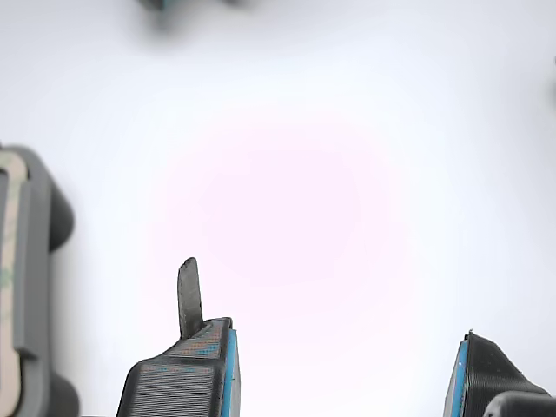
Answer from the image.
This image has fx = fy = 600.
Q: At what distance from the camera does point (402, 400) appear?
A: 288 mm
